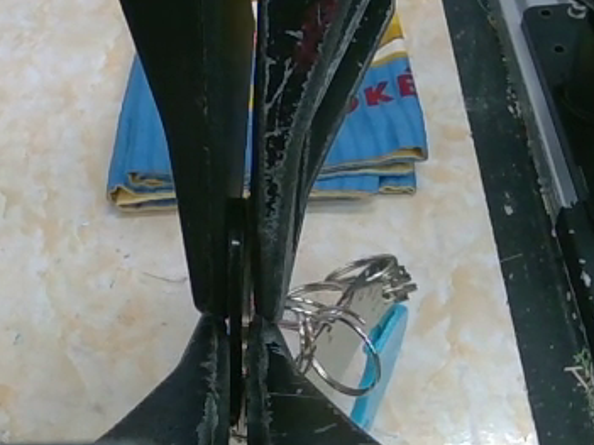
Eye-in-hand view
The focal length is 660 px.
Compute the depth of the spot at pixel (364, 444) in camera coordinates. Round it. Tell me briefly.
0.08 m.

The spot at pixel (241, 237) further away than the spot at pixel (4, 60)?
no

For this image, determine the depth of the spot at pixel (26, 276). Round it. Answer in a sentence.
The spot at pixel (26, 276) sits about 0.38 m away.

